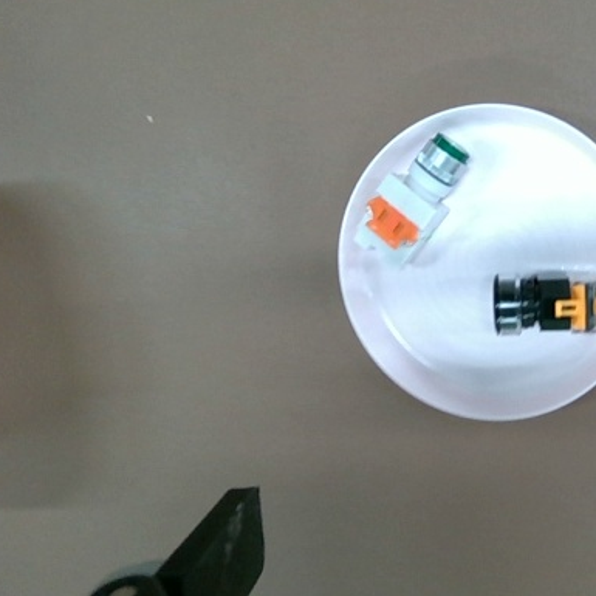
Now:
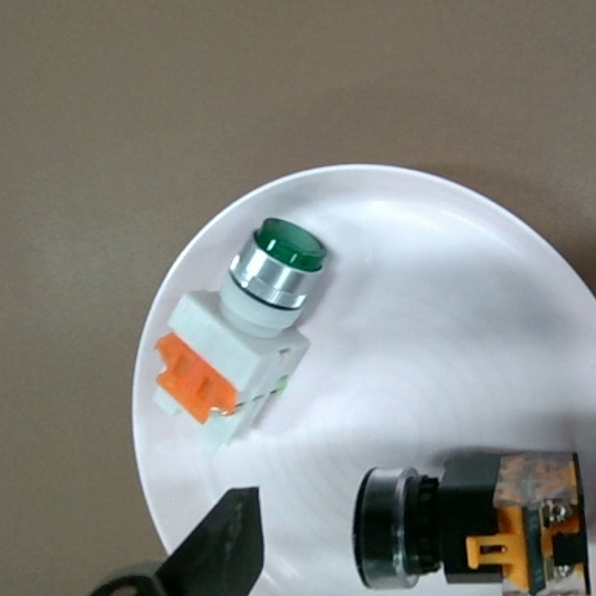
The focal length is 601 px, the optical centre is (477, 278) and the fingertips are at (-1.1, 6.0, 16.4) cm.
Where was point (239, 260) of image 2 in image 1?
[423, 155]
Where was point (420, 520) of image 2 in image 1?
[528, 297]
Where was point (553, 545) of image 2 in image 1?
out of view
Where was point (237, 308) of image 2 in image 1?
[423, 182]
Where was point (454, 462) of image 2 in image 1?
[539, 275]
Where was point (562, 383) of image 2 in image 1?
out of view
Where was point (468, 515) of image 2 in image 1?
[555, 291]
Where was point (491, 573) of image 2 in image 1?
[565, 322]
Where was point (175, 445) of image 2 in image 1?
[357, 272]
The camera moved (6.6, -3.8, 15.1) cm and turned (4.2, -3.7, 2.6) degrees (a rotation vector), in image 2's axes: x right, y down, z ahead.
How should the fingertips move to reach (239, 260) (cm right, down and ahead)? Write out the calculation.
In image 1: (423, 155)
Lens distortion: small
With the camera's turn undone = (423, 155) rotated by (-4.2, 3.7, -2.6) degrees = (458, 202)
Parallax in x = 458 - 239 = 219 px
Pixels from centre = 458 - 477 = -19 px
Depth = (focal length × move right - pixels from centre × move ahead) / parallax = (601 × 6.6 - (-19) × 15.1) / 219 = (3966.6 - (-286.9)) / 219 = 4253.5 / 219 = 19.4 cm
Right of the camera = (x - centre x) × depth / focal length = (239 - 477) × 19.4 / 601 = -7.7 cm
Down from the camera = (y - centre y) × depth / focal length = (260 - 278) × 19.4 / 601 = -0.6 cm
Offset = (right, down, depth) - fingertips = (-7.7, -0.6, 19.4) - (-1.1, 6.0, 16.4) = (-6.6, -6.6, 3.0) cm
Would closing now pinch that exact spot? no
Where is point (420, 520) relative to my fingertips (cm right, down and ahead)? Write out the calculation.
In image 1: (528, 297)
Lens distortion: small
With the camera's turn undone = (528, 297) rotated by (-4.2, 3.7, -2.6) degrees = (570, 338)
Parallax in y = 338 - 520 = -182 px
Pixels from centre = 338 - 278 = 60 px
Depth = (focal length × move down - pixels from centre × move ahead) / parallax = (601 × (-3.8) - 60 × 15.1) / (-182) = (-2283.8 - 906) / (-182) = -3189.8 / (-182) = 17.5 cm
Right of the camera = (x - centre x) × depth / focal length = (420 - 477) × 17.5 / 601 = -1.7 cm
Down from the camera = (y - centre y) × depth / focal length = (520 - 278) × 17.5 / 601 = 7.0 cm
Offset = (right, down, depth) - fingertips = (-1.7, 7.0, 17.5) - (-1.1, 6.0, 16.4) = (-0.6, 1.0, 1.1) cm
Would closing now pinch that exact spot? maybe
